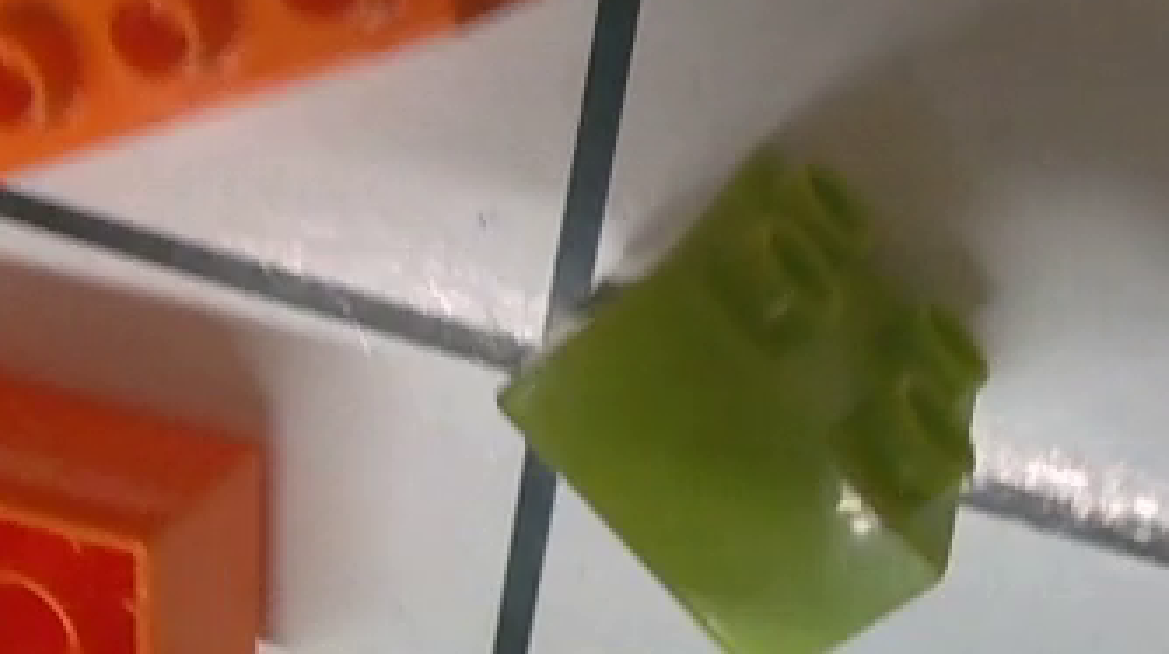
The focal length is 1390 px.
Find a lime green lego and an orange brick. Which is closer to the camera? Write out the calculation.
Lime green lego: pixel (757, 410), depth ≈ 10.0 cm
Orange brick: pixel (1, 568), depth ≈ 13.3 cm
Depths: 10.0 < 13.3
Answer: lime green lego
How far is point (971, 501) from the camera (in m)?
0.134
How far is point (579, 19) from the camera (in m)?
0.126
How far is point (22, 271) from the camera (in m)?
0.148
